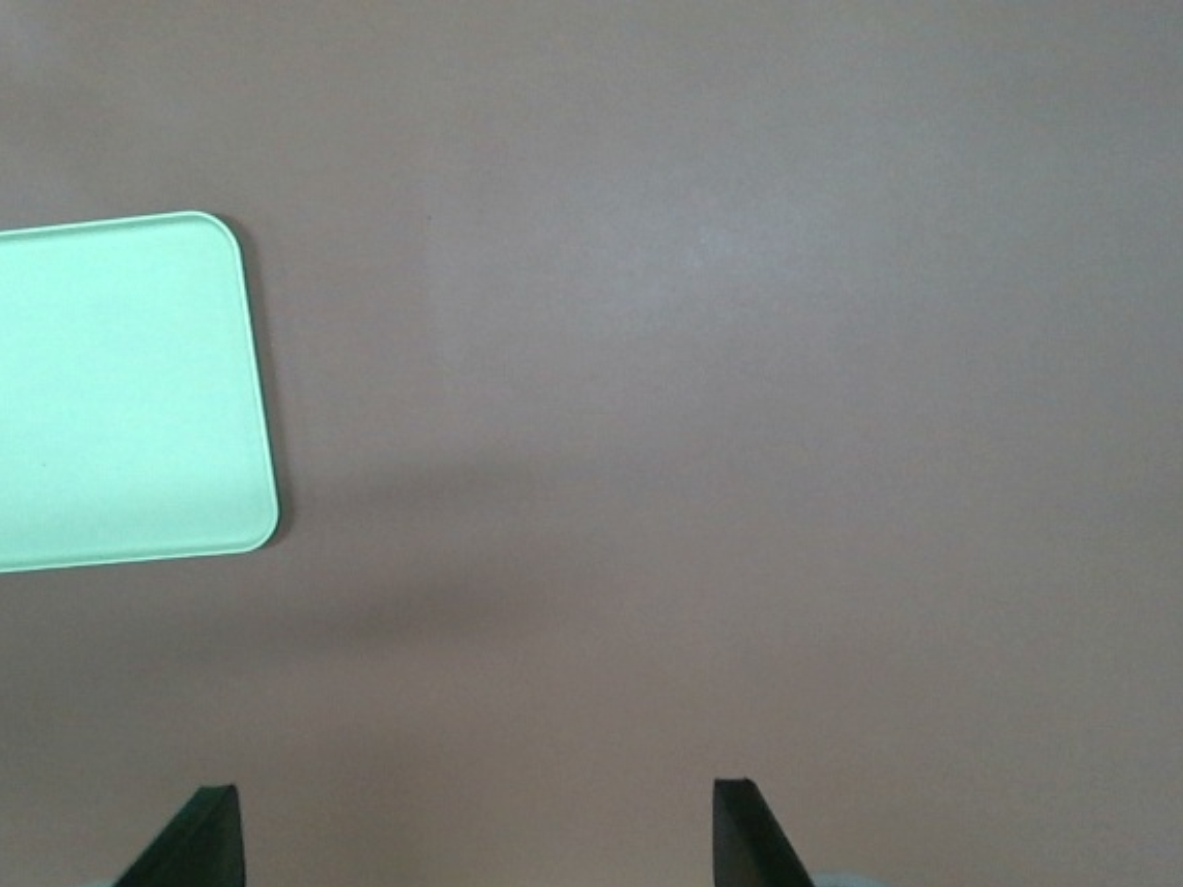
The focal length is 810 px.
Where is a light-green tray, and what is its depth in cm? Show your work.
Pixel: (63, 405)
Edges: (44, 228), (72, 565)
Size in the image = sqrt((72 - 44)^2 + (565 - 228)^2) = 338 px
Real size ≈ 26.8 cm
Distance from the camera = focal length * real size / size in the image = 810 * 26.8 / 338 = 64.2 cm
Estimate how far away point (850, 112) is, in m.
0.58
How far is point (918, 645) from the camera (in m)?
0.65
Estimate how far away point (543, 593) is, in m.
0.66
